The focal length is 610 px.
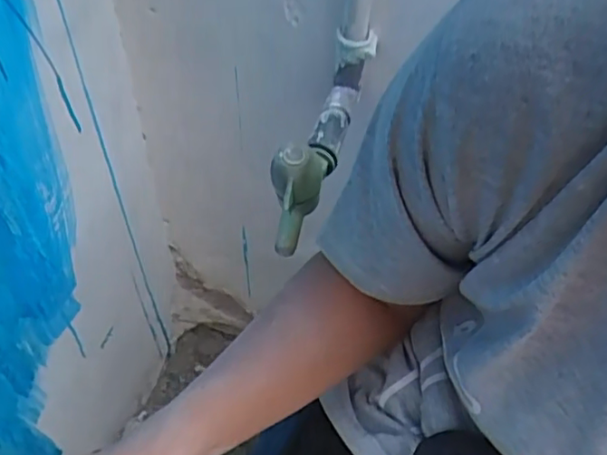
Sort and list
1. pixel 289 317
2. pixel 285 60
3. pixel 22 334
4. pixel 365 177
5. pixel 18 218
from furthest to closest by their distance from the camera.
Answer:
pixel 285 60, pixel 22 334, pixel 18 218, pixel 289 317, pixel 365 177

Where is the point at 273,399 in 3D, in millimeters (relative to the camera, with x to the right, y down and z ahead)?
(-20, 111, 391)

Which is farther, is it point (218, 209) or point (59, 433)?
point (218, 209)

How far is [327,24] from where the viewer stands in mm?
781

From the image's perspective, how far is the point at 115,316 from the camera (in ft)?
2.622

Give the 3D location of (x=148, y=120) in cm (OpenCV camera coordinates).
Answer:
(-18.7, -13.0, 73.0)

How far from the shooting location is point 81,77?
1.959 ft

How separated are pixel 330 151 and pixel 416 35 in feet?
0.534

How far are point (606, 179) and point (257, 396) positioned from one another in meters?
0.244

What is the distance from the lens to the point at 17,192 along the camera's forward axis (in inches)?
21.20

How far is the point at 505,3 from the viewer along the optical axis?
222 mm

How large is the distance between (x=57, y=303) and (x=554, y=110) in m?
0.583

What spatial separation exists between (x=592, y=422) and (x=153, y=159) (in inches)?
24.64

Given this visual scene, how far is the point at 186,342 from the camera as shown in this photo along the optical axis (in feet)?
3.486

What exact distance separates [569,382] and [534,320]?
0.141 feet

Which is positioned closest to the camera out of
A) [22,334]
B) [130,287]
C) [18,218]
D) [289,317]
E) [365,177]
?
[365,177]

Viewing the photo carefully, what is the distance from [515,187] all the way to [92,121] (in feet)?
1.671

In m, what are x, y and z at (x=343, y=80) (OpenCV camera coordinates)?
(0.037, -0.137, 0.562)

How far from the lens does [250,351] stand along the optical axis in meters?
0.392

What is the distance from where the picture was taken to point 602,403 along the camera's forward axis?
258 millimetres

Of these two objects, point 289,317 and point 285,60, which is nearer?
point 289,317

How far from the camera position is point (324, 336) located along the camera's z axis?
0.411 meters

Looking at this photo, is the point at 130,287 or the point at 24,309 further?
the point at 130,287
